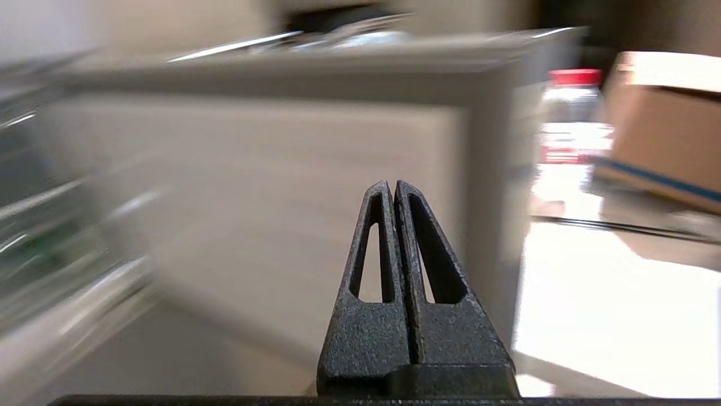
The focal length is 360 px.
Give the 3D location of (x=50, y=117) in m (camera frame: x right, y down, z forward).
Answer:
(-0.436, -0.120, 0.504)

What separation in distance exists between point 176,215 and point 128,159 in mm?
87

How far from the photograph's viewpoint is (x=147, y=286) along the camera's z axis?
64.4 cm

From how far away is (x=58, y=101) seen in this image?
473 mm

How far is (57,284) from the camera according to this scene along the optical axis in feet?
1.92

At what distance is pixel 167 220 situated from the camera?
1.567 feet

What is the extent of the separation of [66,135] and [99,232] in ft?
0.61

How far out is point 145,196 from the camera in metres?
0.48

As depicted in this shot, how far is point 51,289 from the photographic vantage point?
1.897 ft

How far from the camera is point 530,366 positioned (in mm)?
382

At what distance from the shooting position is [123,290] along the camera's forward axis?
62.8 centimetres

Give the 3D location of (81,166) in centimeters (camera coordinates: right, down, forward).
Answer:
(-41.7, -5.5, 53.5)

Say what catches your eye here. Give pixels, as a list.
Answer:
- brown cardboard box [664, 130]
- red cap [575, 78]
